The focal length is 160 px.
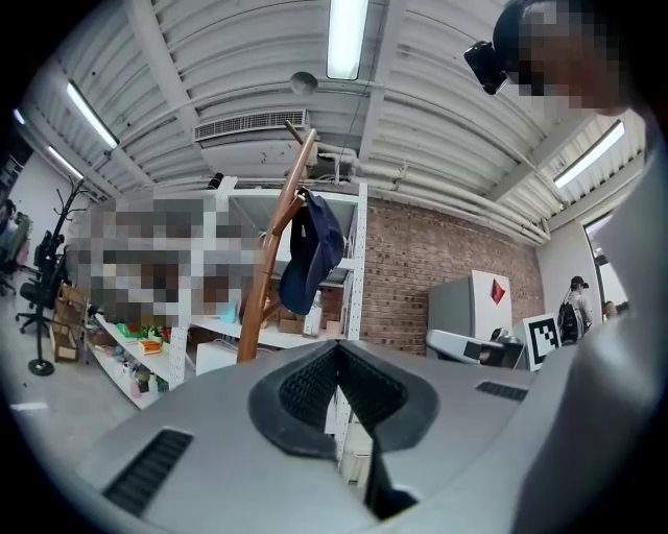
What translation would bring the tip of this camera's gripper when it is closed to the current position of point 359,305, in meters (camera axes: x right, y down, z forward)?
(0.107, 0.140, 0.621)

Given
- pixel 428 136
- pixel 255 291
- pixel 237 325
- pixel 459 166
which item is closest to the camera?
pixel 255 291

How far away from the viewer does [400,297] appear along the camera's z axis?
56.36 inches

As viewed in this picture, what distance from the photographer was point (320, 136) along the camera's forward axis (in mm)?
1423

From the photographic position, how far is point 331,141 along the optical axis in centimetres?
148.0

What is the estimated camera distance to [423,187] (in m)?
1.535

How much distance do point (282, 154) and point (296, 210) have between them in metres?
1.548

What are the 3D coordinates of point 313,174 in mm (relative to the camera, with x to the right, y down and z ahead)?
(-255, -1057, 1692)

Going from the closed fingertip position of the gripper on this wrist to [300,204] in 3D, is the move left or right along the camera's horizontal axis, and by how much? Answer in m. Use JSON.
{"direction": "left", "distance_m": 0.069}

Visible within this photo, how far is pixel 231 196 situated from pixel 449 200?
2.164 meters

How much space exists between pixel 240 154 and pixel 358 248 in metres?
1.649

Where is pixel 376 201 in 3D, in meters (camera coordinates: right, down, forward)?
(0.484, -0.745, 1.761)

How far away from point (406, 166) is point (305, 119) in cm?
104.7

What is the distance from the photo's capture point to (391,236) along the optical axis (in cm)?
163.0

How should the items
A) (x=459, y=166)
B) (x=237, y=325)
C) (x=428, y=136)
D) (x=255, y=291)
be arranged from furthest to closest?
(x=459, y=166)
(x=428, y=136)
(x=237, y=325)
(x=255, y=291)

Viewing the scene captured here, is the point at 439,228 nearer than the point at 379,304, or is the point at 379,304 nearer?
the point at 379,304

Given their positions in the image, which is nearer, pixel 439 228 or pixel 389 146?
pixel 389 146

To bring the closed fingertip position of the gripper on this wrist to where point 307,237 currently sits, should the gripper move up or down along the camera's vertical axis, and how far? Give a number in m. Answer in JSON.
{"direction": "up", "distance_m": 0.111}

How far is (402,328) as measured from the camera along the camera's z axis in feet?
4.411

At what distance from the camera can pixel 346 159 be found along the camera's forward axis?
136.6 centimetres

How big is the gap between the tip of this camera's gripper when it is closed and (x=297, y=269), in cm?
23.3

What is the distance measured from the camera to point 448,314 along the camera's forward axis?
1061mm

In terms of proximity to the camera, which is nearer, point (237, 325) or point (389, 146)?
point (237, 325)

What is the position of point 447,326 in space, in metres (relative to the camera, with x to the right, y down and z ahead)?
(0.882, 0.494, 1.043)

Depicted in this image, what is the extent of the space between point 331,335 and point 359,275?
324 mm

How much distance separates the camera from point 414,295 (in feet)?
4.743

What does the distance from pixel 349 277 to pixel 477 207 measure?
6.377ft
